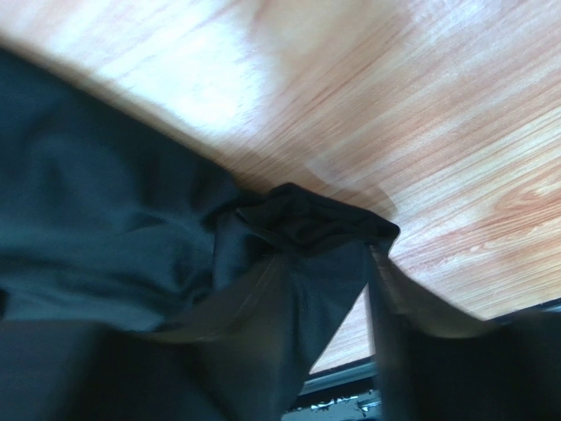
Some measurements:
Please report the distance between the fingertips and the black fabric at 113,228. Report lengths in inches. Answer: around 3.4 inches
